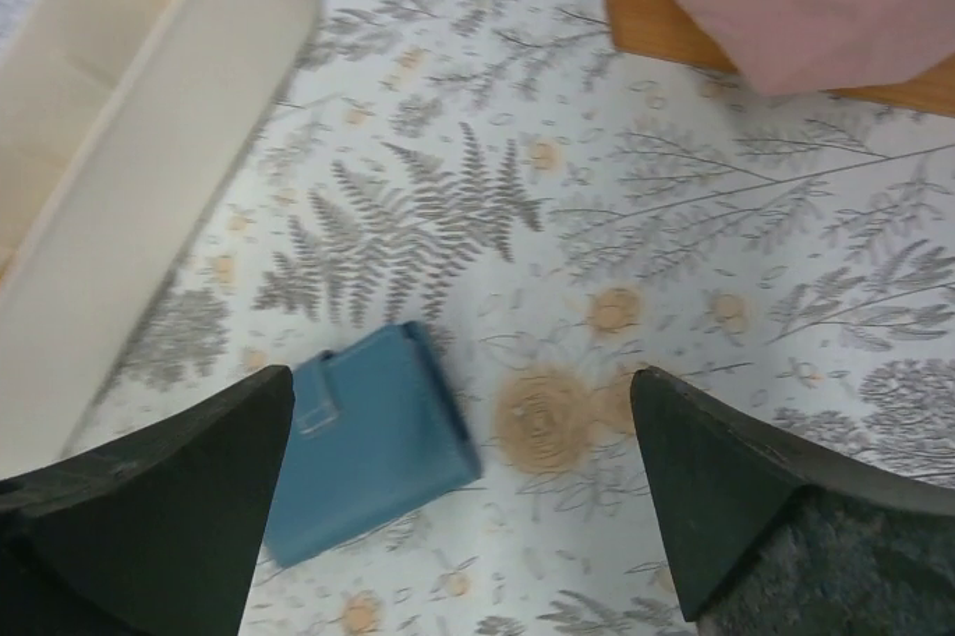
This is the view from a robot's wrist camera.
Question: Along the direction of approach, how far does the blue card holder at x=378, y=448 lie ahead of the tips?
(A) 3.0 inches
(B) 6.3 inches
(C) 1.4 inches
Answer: (C) 1.4 inches

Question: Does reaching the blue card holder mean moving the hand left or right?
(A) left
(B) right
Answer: (A) left

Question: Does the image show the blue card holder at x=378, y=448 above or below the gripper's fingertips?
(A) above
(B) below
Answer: (B) below

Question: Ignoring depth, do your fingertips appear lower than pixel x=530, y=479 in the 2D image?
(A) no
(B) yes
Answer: (A) no

